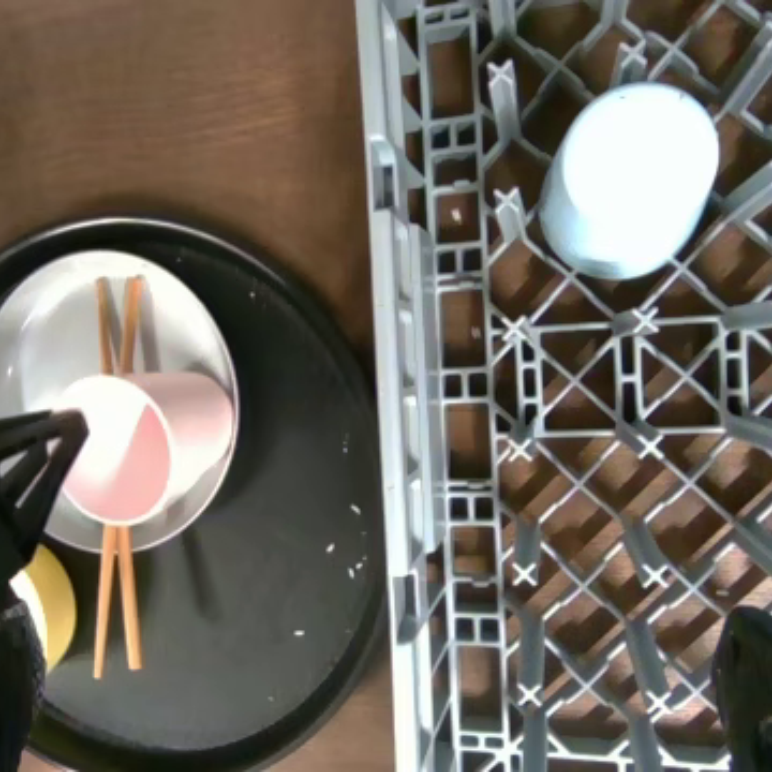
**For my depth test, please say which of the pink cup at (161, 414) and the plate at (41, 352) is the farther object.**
the plate

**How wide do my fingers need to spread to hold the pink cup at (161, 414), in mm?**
78 millimetres

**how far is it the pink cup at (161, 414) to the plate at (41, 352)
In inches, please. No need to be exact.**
6 inches

